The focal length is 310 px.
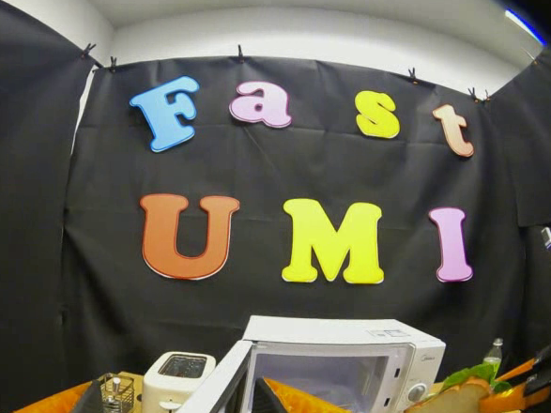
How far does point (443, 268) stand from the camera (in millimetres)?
941

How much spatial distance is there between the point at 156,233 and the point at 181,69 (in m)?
0.804

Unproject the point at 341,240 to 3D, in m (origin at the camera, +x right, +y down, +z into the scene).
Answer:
(0.217, 0.117, 0.961)

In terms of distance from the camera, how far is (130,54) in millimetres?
1212

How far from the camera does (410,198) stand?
102.6 cm

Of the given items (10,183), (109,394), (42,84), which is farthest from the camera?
(42,84)

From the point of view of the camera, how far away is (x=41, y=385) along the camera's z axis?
1.807 ft

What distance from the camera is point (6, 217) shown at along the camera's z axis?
0.576 meters

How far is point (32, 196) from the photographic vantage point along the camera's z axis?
677 mm

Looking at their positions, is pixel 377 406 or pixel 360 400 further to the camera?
pixel 360 400

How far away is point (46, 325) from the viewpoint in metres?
0.643

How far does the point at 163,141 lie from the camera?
1002 millimetres

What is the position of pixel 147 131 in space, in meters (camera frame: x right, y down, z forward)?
(-0.450, -0.332, 1.019)

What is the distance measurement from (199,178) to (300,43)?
3.230 feet

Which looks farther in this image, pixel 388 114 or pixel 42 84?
pixel 388 114

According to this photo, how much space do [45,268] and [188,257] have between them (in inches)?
18.05

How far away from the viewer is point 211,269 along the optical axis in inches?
34.62

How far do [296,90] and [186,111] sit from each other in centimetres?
44.0

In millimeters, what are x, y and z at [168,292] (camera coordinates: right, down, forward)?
(-322, 298, 839)

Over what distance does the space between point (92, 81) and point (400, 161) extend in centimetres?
127.2

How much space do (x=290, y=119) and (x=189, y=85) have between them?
42.4 centimetres

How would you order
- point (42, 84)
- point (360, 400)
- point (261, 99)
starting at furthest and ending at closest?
point (261, 99), point (42, 84), point (360, 400)

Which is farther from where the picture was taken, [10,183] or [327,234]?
[327,234]
